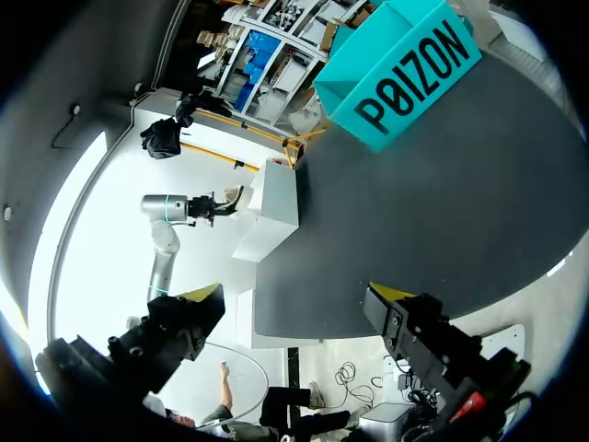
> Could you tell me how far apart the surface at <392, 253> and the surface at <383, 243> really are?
3.2 centimeters
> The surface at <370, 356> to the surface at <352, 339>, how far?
20.6 centimeters
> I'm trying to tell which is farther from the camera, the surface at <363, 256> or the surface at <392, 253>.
the surface at <363, 256>
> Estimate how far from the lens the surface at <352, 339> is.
114.1 centimeters
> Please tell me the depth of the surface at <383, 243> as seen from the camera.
34.8 centimeters
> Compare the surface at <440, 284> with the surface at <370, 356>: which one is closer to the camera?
the surface at <440, 284>
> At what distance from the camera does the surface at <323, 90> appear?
46.9 centimeters
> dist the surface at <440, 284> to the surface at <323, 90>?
55.0 centimeters
